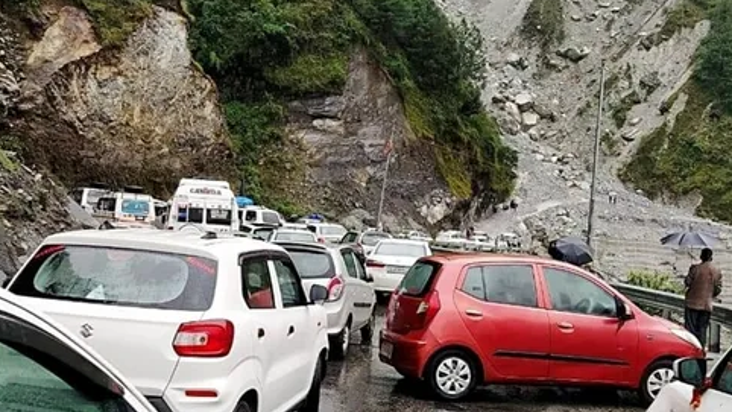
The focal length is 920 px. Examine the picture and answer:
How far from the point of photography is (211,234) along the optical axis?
24.6 feet

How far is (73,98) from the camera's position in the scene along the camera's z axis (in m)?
36.6

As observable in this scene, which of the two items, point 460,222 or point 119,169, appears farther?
point 460,222

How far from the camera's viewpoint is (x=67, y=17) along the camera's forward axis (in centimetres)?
3676

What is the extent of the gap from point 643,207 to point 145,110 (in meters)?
45.7

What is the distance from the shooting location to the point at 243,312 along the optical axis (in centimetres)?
648

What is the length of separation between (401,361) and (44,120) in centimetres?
2905

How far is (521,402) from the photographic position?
10.8 meters

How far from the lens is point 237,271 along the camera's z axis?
6.64m

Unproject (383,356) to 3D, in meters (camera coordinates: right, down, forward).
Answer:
(0.21, 1.83, 11.16)

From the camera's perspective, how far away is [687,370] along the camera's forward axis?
5096mm

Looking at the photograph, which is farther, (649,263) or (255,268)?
(649,263)

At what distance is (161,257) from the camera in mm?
6373

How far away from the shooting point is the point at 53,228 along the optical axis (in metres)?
21.2

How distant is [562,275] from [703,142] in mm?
71987

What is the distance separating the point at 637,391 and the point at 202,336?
6.53 m

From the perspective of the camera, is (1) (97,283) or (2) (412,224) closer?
(1) (97,283)

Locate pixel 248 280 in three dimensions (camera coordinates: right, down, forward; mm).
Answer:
(-882, 558, 6869)

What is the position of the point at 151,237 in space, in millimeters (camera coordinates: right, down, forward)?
(-1536, 228, 6568)

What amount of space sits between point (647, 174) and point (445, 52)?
27.9 metres

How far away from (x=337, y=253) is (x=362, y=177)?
38068 mm

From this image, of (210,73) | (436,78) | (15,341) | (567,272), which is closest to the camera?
(15,341)

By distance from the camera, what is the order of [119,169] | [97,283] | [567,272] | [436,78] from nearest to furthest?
[97,283]
[567,272]
[119,169]
[436,78]
